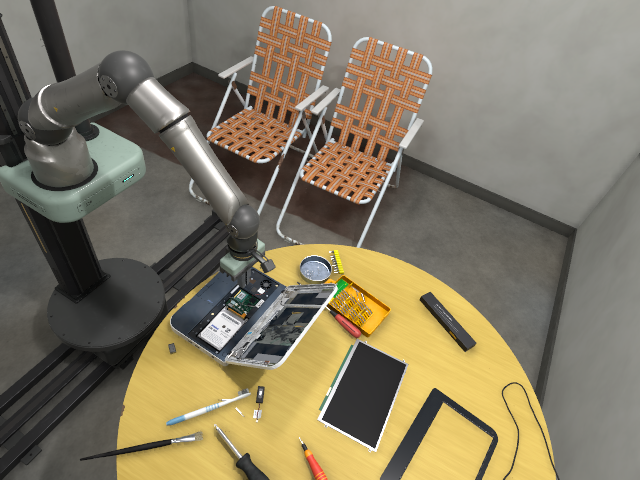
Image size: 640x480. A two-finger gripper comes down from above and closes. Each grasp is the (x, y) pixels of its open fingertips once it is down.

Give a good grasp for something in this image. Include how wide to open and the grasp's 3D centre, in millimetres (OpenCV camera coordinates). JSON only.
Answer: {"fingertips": [[436, 328], [458, 318]], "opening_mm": 78, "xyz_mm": [350, 228, 1179]}

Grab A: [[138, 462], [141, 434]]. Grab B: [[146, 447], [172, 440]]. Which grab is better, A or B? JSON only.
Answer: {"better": "A", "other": "too_narrow"}

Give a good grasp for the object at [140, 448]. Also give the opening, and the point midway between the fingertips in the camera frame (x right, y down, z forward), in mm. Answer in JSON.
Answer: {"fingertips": [[159, 431], [159, 457]], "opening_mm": 51, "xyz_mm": [-329, 419, 881]}

